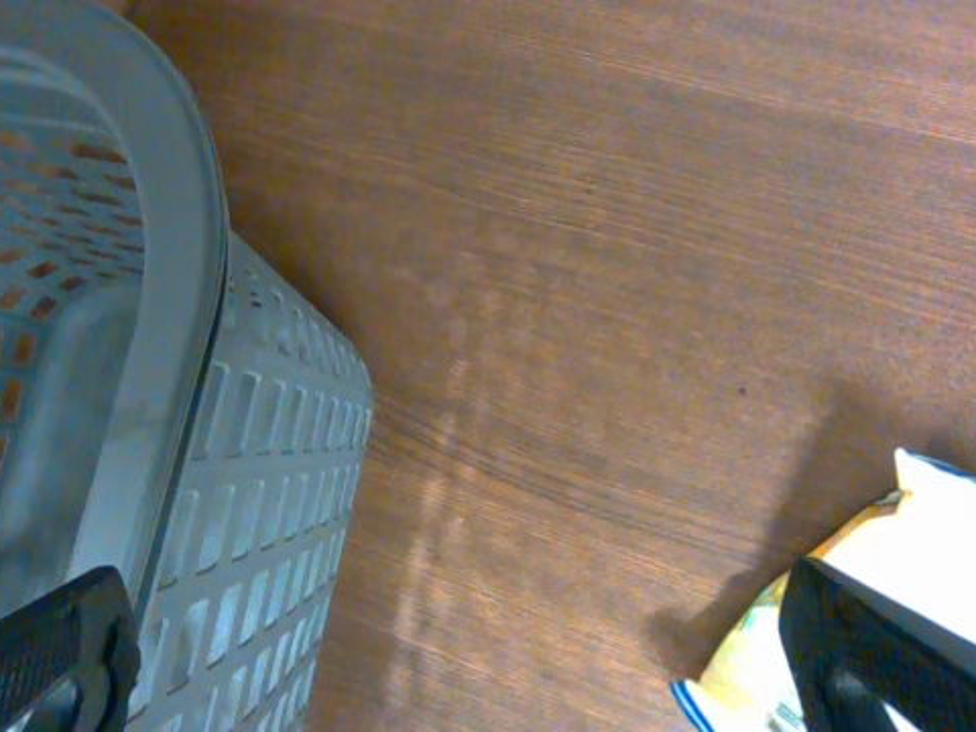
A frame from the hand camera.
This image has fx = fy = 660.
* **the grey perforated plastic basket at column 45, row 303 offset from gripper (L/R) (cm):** left 27.3
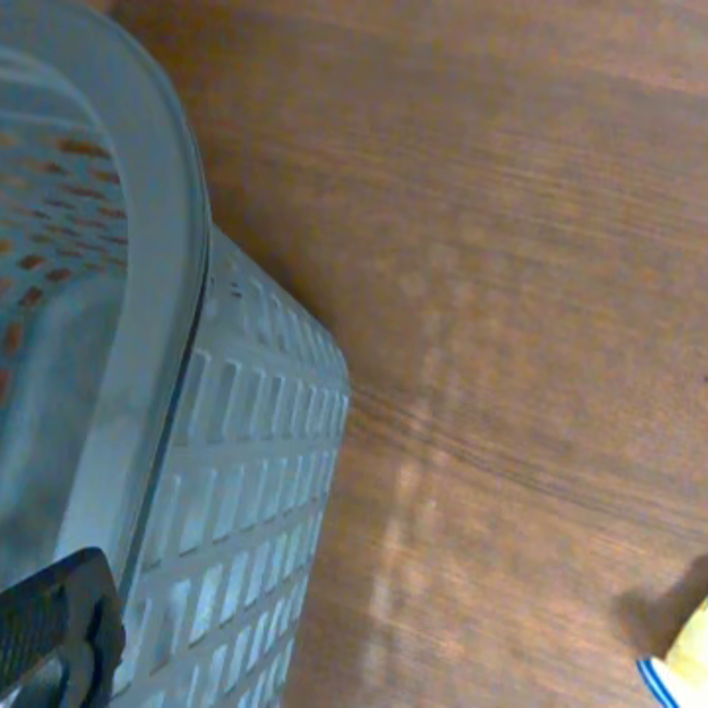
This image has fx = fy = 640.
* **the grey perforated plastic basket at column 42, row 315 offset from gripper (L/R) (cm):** left 27.4
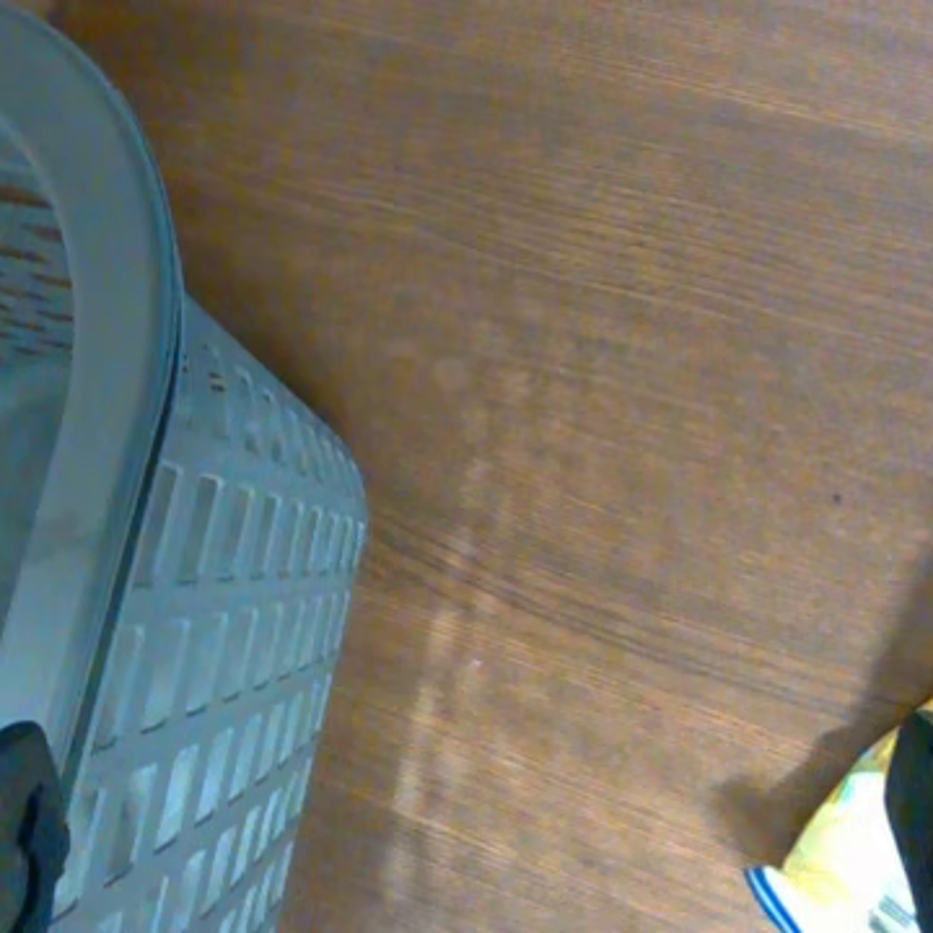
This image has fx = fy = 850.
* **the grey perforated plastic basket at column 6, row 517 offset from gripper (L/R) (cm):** left 24.6
